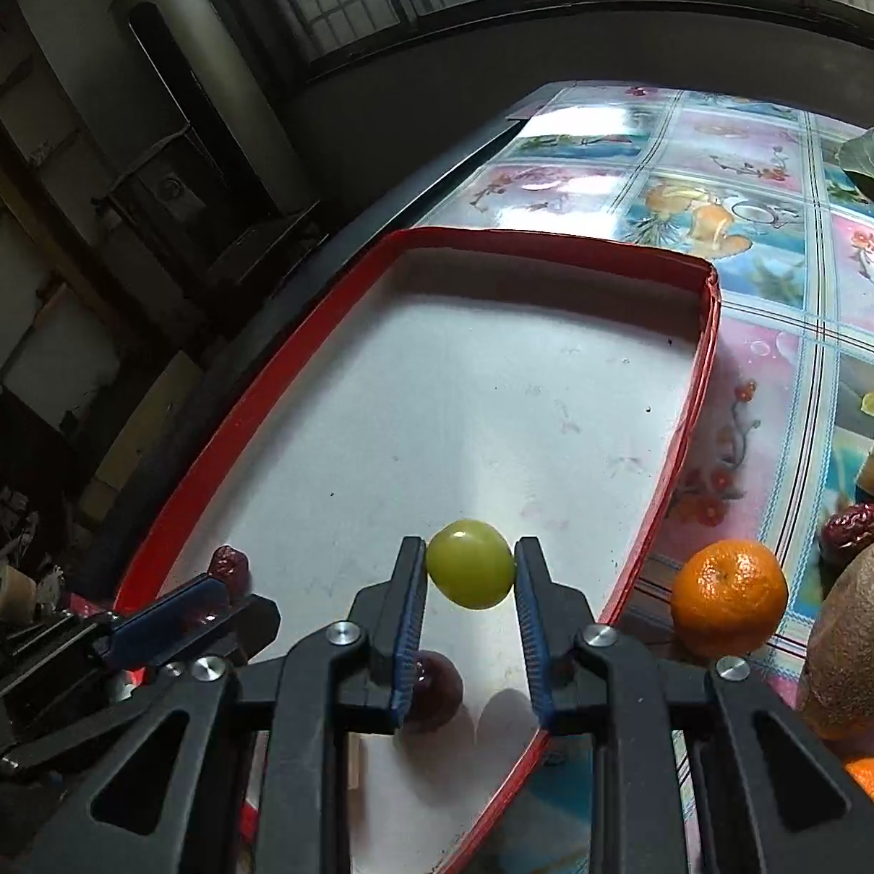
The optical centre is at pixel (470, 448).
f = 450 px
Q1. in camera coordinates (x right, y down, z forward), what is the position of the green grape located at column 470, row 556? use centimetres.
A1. [0.1, 3.0, 11.5]

